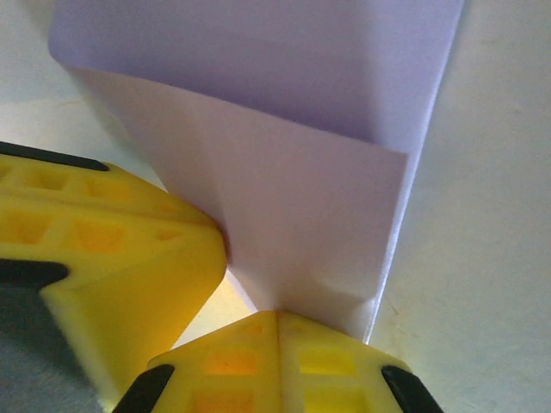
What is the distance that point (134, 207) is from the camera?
79 mm

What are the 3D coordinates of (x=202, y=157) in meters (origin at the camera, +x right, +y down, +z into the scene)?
(-0.017, -0.012, 0.080)

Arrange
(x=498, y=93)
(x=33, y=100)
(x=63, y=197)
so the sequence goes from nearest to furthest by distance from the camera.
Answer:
1. (x=498, y=93)
2. (x=63, y=197)
3. (x=33, y=100)

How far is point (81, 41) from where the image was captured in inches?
3.74

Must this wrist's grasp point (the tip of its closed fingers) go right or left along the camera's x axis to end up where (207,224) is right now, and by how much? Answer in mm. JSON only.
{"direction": "left", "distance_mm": 18}

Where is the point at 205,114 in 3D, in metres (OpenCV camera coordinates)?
(-0.015, -0.020, 0.075)

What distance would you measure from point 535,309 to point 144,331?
70 millimetres

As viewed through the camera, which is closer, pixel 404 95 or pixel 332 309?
pixel 404 95

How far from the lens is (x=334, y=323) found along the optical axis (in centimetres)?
7.8

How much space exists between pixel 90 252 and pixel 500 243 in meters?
0.069

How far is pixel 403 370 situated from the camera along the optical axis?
6.3 centimetres

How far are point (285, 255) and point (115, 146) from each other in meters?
0.068

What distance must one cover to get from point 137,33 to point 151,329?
68 mm

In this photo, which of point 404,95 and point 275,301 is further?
point 275,301

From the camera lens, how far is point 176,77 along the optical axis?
0.078m

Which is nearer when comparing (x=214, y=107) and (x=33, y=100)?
(x=214, y=107)

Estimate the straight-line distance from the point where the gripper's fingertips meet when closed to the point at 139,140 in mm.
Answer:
66

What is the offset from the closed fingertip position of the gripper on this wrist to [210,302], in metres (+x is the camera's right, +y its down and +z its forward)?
(-0.022, -0.002, 0.017)

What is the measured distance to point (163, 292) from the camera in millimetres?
69

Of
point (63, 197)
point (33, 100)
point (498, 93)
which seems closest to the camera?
point (498, 93)

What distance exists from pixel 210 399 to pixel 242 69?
6.2 centimetres

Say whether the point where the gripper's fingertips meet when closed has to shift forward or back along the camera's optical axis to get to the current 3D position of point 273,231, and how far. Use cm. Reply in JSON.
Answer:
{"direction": "back", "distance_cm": 1.9}

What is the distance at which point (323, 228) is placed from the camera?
0.067 m

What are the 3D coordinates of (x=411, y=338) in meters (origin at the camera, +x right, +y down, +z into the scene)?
(0.028, 0.027, 0.069)

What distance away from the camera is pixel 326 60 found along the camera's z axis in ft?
0.183

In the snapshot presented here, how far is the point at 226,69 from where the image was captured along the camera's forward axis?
68mm
